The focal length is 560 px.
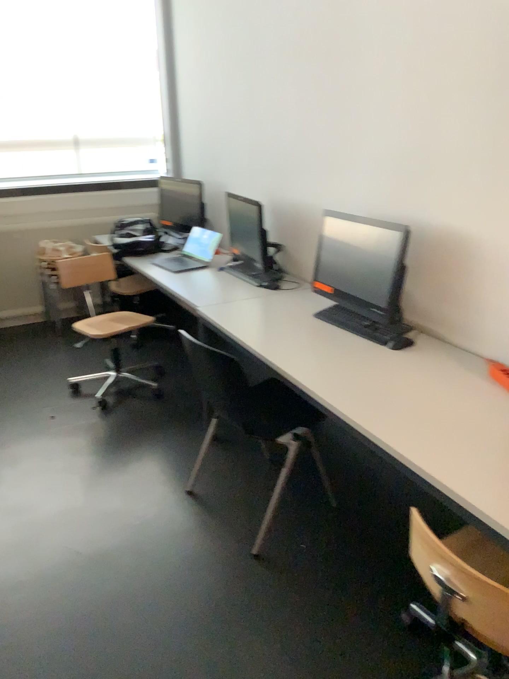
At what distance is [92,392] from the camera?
3.49 m

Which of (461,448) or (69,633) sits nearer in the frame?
(461,448)

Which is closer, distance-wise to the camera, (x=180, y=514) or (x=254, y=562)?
(x=254, y=562)

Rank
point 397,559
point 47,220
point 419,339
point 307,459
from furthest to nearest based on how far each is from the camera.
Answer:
point 47,220, point 307,459, point 419,339, point 397,559

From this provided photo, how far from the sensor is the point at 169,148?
4.62m

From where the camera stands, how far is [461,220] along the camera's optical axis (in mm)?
2088

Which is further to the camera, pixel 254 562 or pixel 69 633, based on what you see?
pixel 254 562

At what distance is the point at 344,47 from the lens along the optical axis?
2.51 meters

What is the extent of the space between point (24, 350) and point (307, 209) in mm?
2485

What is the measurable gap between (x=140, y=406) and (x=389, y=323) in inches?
66.0

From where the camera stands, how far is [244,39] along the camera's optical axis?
10.8ft

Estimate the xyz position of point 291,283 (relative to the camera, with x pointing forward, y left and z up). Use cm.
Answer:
(313, -21, 27)

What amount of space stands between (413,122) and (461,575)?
1.66 metres

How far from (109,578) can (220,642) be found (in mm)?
501

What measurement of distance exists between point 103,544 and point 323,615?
0.91 metres

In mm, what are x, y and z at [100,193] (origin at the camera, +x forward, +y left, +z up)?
(4738, 1280, 1160)

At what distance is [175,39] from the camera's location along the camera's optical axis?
4.25 m

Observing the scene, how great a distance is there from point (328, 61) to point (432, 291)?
120cm

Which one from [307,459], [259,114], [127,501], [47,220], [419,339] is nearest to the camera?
[419,339]

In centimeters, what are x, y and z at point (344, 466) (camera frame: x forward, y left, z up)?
(272, -44, -65)

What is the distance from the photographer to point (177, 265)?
11.7ft

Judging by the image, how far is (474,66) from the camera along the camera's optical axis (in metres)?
1.92

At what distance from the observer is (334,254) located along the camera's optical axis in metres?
2.48
